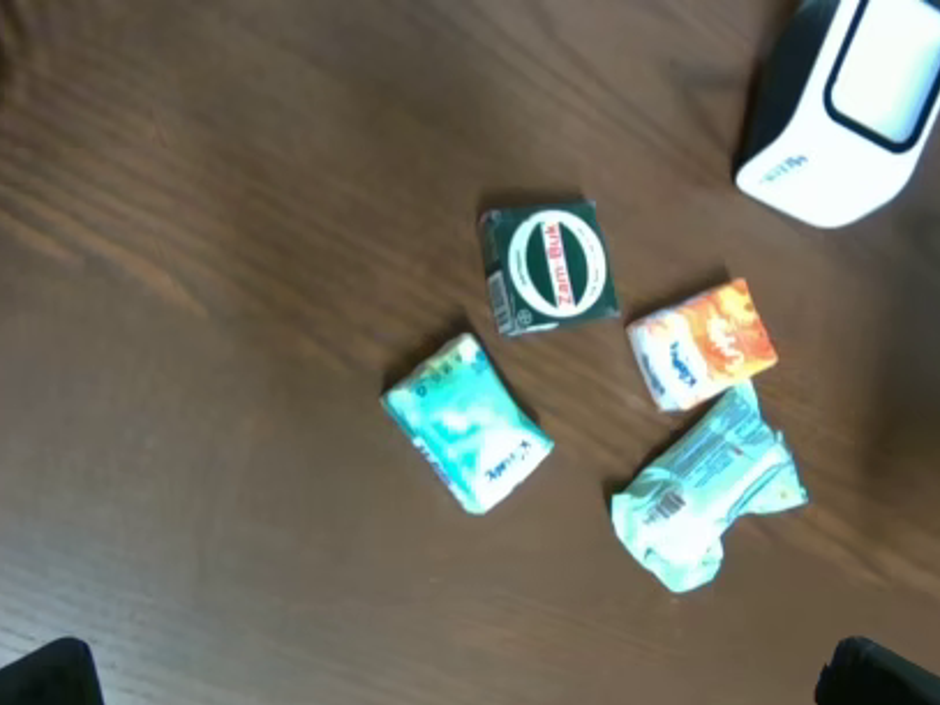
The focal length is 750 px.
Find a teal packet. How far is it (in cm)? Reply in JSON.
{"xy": [481, 442], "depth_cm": 36.0}
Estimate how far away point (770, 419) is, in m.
0.461
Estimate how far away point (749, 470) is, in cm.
40.5
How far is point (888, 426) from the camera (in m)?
0.496
